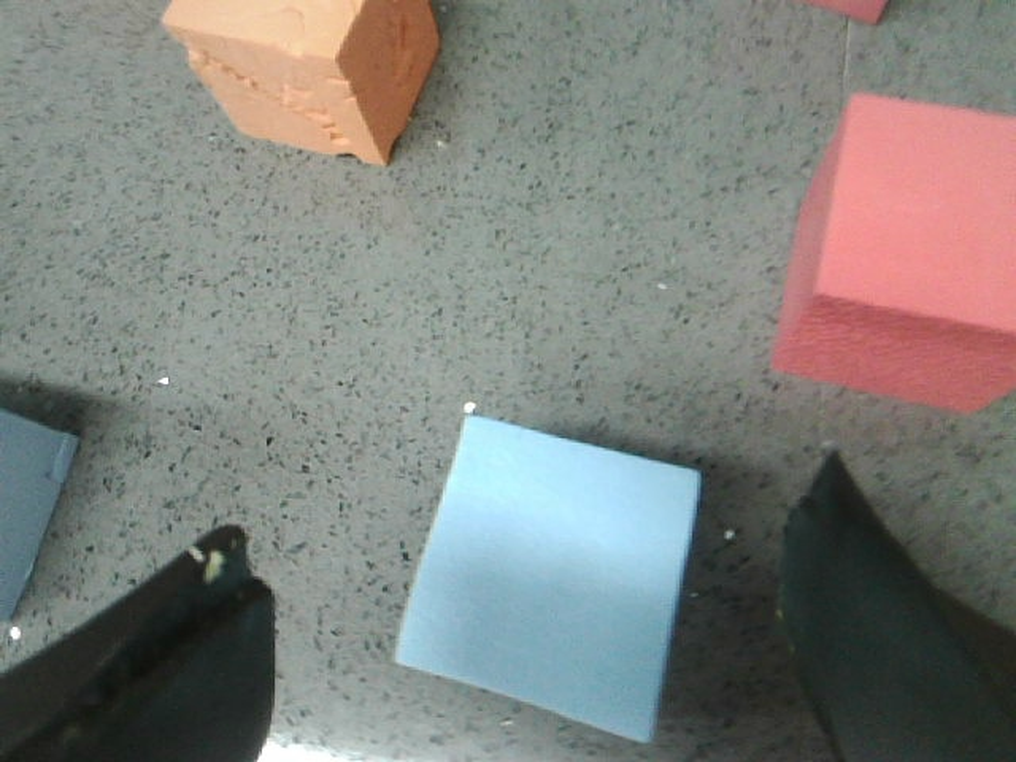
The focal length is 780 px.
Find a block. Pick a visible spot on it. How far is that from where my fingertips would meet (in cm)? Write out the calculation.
Where the fingertips would meet: at (522, 577), depth ≈ 11.7 cm
Block: at (900, 278), depth ≈ 19.0 cm
Forward = object depth − fingertip depth = 19.0 − 11.7 = 7.3 cm
Right of the fingertips ≈ 9.3 cm
Down from the fingertips ≈ -5.2 cm
Straight-line distance = √(forward² + right² + down²) = √(7.3² + 9.3² + (-5.2)²) = 12.9 cm
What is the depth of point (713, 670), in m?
0.220
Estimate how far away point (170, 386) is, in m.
0.272
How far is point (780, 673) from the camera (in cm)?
21.7
